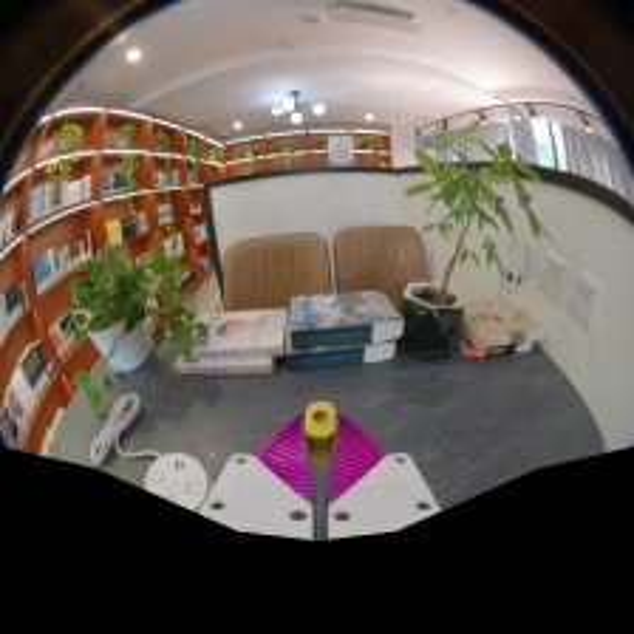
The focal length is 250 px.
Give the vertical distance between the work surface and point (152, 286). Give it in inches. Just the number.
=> 7.6
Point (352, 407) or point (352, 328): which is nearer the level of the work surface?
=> point (352, 407)
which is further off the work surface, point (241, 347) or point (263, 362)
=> point (241, 347)
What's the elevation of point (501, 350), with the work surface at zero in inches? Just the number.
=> 0.7
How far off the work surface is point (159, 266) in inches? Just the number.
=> 8.4
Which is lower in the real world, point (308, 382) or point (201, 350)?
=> point (308, 382)
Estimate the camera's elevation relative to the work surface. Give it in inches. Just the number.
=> 12.0
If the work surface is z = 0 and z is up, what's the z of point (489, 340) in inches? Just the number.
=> 1.8
